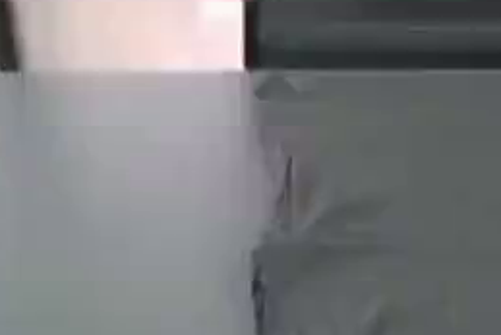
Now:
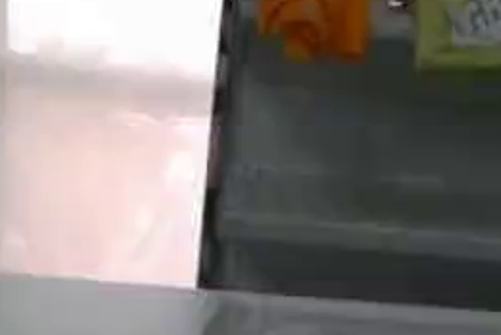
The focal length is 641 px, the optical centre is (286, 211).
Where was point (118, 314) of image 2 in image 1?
[190, 89]
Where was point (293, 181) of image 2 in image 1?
out of view
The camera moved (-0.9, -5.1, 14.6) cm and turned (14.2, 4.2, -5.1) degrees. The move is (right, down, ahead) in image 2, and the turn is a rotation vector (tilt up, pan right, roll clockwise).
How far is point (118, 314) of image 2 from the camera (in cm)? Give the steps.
Match in image 1: (190, 89)
Lens distortion: small
Without the rotation = (190, 89) rotated by (-14.2, -4.2, 5.1) degrees = (147, 239)
Parallax in y = 239 - 314 = -75 px
Pixels from centre = 239 - 211 = 28 px
Depth = (focal length * move down - pixels from centre * move ahead) / parallax = (641 * (-5.1) - 28 * 14.6) / (-75) = (-3269.1 - 408.8) / (-75) = -3677.9 / (-75) = 49.0 cm
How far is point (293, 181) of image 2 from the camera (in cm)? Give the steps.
Match in image 1: out of view, so can't triangulate
Depth ≈ 141.2 cm
